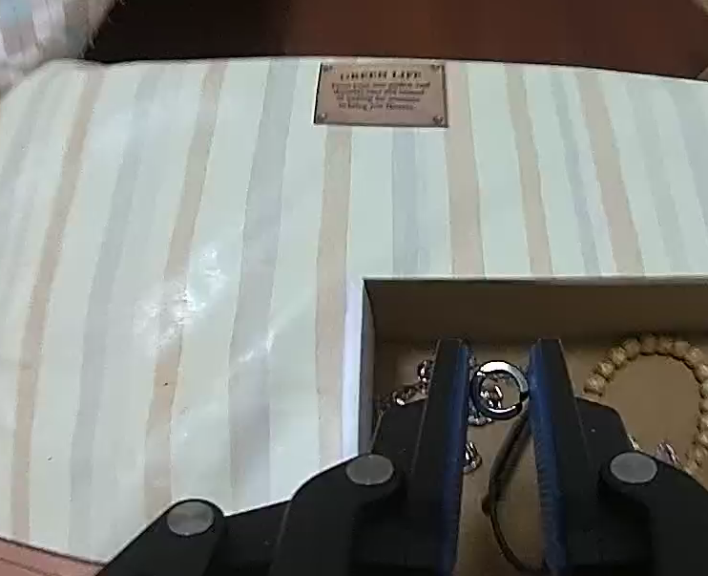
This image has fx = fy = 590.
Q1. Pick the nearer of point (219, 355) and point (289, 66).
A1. point (219, 355)

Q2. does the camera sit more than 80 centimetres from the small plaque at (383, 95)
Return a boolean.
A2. false

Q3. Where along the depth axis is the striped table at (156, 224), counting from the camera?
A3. 29.7 centimetres

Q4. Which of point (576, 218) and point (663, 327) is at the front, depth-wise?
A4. point (663, 327)

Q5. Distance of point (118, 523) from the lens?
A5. 24.2 centimetres

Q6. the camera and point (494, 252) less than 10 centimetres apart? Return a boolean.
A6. false

